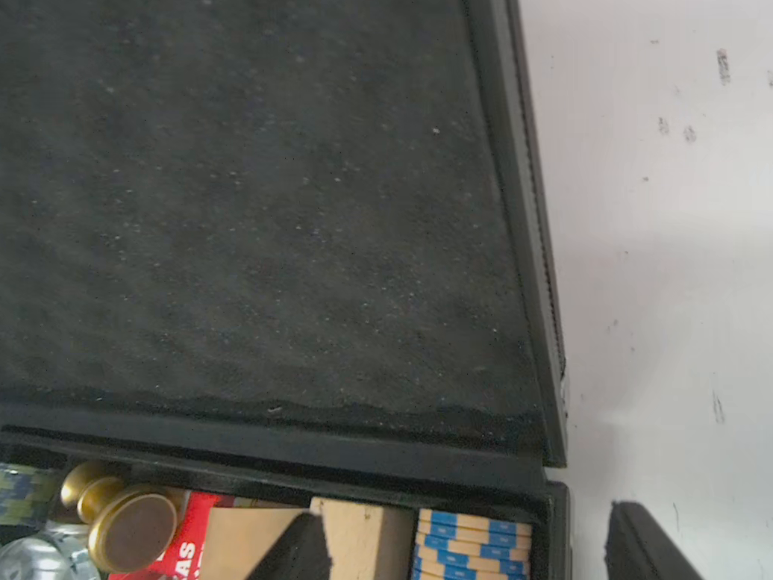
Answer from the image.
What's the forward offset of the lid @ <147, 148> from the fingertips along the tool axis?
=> I'd say 45 mm.
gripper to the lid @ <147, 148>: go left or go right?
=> Left, I think.
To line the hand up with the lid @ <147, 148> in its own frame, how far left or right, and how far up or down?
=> You'd move 62 mm left and 56 mm up.
